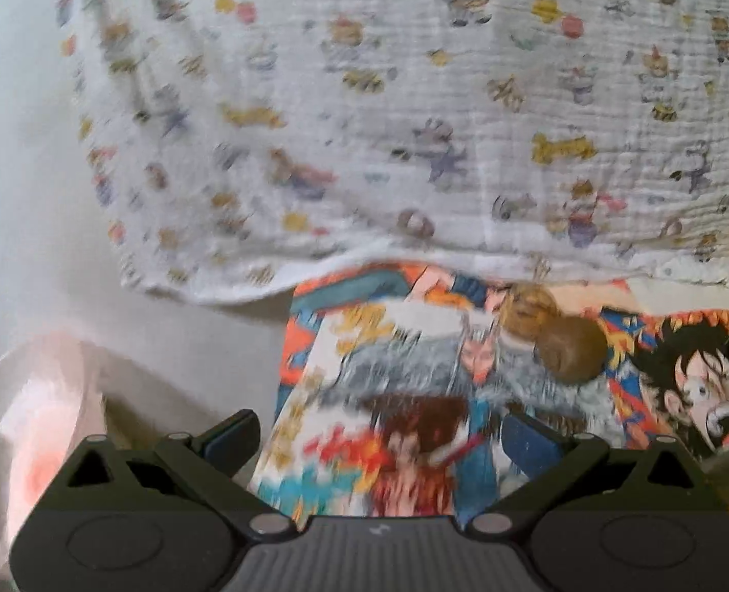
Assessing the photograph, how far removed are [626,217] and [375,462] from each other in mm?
361

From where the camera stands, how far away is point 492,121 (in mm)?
313

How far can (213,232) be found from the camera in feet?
1.365

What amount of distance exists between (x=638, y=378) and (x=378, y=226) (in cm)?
29.2

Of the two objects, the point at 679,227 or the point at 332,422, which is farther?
the point at 679,227

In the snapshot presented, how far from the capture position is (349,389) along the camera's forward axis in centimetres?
28.0

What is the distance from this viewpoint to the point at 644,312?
32.3cm

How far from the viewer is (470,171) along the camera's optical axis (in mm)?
344

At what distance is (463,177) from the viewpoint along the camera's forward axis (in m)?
0.348

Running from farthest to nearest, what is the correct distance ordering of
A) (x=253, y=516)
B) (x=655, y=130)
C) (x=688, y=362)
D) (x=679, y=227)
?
(x=679, y=227)
(x=655, y=130)
(x=688, y=362)
(x=253, y=516)

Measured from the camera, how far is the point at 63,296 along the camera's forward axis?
55.1 centimetres

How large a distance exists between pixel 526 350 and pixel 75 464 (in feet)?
1.043

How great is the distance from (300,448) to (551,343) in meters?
0.197

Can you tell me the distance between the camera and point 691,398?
0.717ft

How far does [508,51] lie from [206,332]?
533 mm

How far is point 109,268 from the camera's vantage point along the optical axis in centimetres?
49.9

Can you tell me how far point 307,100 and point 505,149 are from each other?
19.5 cm

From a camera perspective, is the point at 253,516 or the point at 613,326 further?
the point at 613,326

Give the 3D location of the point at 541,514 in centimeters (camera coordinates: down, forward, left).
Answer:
(4.0, 5.6, -3.2)

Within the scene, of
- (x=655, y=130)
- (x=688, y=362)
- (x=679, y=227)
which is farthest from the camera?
(x=679, y=227)

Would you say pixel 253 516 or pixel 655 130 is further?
pixel 655 130

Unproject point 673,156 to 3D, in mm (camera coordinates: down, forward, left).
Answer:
(-161, 289, -332)

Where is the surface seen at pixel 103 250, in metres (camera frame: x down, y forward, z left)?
(-0.076, 0.480, 0.403)
